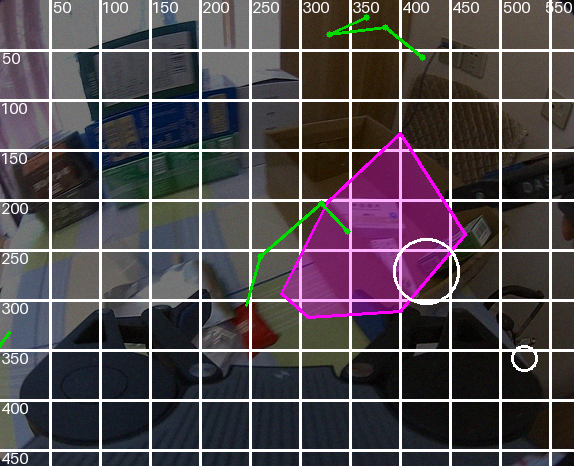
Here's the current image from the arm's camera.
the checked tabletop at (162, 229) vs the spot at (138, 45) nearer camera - The spot at (138, 45).
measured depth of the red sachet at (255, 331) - 29.7 cm.
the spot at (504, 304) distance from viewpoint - 62.8 cm.
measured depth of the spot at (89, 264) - 37.1 cm.
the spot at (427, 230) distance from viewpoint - 42.2 cm.
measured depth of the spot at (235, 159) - 50.4 cm.
